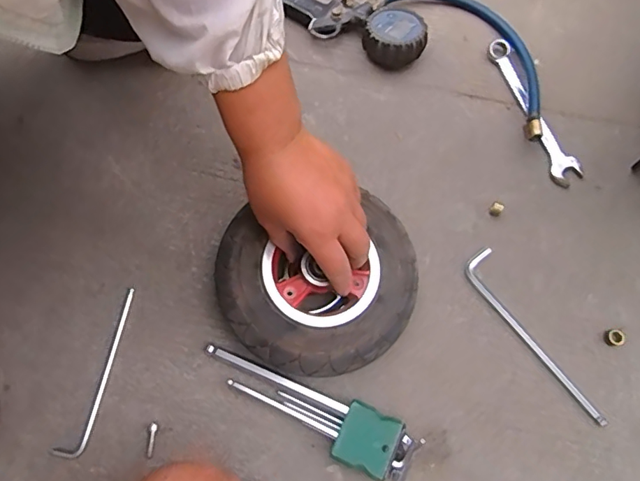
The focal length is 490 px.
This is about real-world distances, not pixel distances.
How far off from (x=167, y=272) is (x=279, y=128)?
0.217 m

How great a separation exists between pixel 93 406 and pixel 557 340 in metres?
0.443

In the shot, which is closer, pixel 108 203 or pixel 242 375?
pixel 242 375

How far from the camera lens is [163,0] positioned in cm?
30.2

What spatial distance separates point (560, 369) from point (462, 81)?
33.4 centimetres

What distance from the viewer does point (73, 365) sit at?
0.462 metres

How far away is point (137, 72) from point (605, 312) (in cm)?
56.1

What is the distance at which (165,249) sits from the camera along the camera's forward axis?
50.0 cm

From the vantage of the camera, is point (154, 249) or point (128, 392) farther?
point (154, 249)

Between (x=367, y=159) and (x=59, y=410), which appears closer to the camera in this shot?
(x=59, y=410)

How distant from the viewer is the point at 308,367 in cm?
41.4

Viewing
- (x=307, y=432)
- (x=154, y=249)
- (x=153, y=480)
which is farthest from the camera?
(x=154, y=249)

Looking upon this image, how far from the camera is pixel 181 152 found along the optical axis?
53.5 centimetres

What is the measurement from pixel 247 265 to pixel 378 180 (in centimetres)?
17.7

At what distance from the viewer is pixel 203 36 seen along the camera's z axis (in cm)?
30.1

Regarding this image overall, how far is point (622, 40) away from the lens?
0.597 meters

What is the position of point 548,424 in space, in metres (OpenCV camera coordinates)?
(0.210, 0.169, 0.450)

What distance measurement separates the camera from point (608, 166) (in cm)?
53.3

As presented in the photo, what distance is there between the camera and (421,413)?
0.451m

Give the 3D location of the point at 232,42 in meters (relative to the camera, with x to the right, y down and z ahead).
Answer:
(-0.055, -0.124, 0.306)

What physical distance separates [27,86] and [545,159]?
59.9 cm

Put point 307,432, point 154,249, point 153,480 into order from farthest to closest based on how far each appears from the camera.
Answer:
1. point 154,249
2. point 307,432
3. point 153,480

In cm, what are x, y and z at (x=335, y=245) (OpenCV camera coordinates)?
(1.2, 0.4, 38.7)
